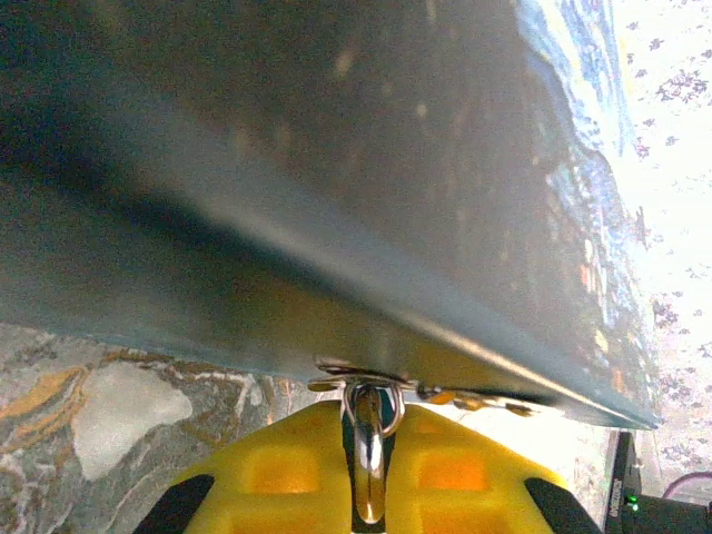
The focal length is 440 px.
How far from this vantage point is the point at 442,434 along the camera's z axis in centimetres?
7.5

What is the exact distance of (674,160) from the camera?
540 millimetres

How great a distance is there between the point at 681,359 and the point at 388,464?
0.71 meters

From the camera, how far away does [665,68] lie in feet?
1.69

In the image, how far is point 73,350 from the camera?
0.245ft

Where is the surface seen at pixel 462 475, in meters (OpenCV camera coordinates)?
(0.016, 0.033, 0.070)

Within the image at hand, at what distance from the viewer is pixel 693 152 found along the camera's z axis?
52.7cm

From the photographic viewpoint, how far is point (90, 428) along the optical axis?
2.97 inches

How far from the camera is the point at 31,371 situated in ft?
0.23

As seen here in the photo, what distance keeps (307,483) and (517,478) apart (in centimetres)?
3.1

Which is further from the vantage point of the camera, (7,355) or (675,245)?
(675,245)

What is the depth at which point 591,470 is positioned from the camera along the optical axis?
1.124 ft

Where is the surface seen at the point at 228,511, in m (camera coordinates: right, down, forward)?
(-0.017, 0.032, 0.057)

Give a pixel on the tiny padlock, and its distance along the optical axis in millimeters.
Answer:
(374,428), 74 millimeters

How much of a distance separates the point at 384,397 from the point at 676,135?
622 mm

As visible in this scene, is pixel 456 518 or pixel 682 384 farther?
pixel 682 384

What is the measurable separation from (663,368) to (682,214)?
8.98 inches

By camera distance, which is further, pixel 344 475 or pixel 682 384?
pixel 682 384
